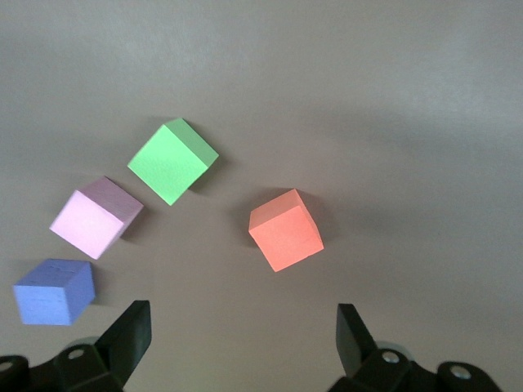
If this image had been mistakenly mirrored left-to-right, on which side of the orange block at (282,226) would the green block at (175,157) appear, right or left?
right

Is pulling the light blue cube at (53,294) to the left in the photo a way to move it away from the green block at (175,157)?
yes

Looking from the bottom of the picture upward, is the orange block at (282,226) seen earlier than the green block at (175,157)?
yes

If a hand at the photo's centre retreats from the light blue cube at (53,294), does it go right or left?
right

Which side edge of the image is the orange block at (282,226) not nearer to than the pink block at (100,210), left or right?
left

